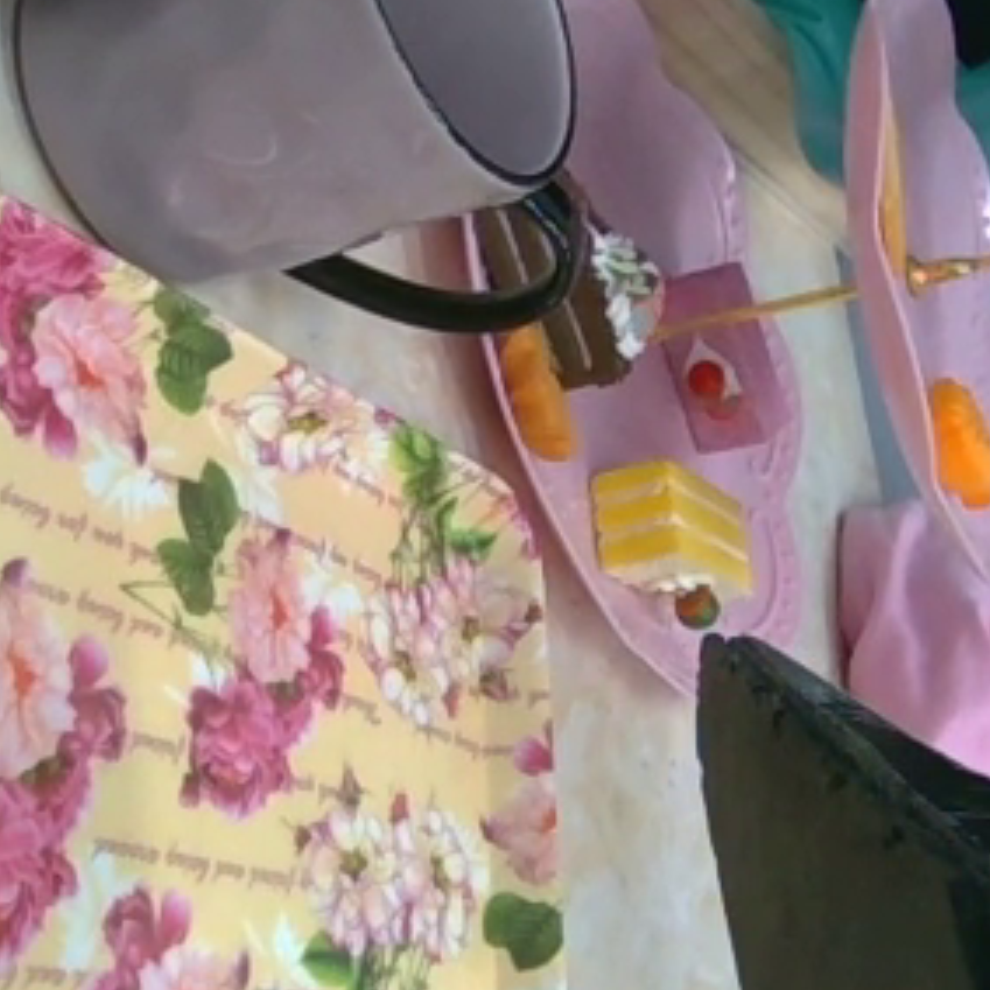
(1) So how far is the orange snack seen at (974, 449) from the yellow cake slice seen at (676, 543), in m? Number only.
Solution: 0.091
(2) Planning a pinch grasp: is the yellow cake slice narrower than the 0.07 m finger gap? Reply YES or NO.
Solution: YES
(3) The orange snack seen at (974, 449) is how far from the camera, in m? Number only.
Solution: 0.446
(4) If I'm looking through this camera, how far away is the yellow cake slice, in m? Number only.
Solution: 0.467
